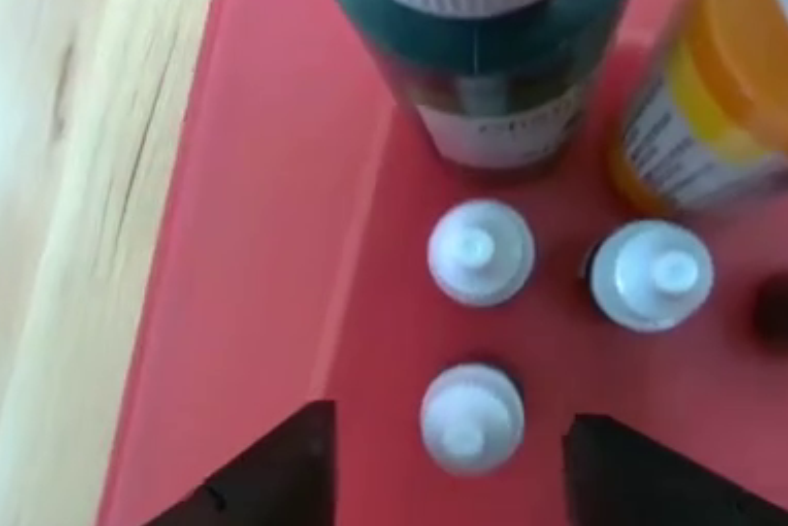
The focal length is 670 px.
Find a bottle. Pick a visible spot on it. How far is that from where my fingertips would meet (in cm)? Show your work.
Where the fingertips would meet: at (459, 435), depth ≈ 11.0 cm
Bottle: at (471, 411), depth ≈ 10.3 cm
Ahead = object depth − fingertip depth = 10.3 − 11.0 = -0.7 cm
Right of the fingertips ≈ 0.1 cm
Down from the fingertips ≈ -0.5 cm
Straight-line distance = √(ahead² + right² + down²) = √((-0.7)² + 0.1² + (-0.5)²) = 0.9 cm
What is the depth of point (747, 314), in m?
0.14
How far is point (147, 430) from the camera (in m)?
0.16
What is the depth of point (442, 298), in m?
0.14
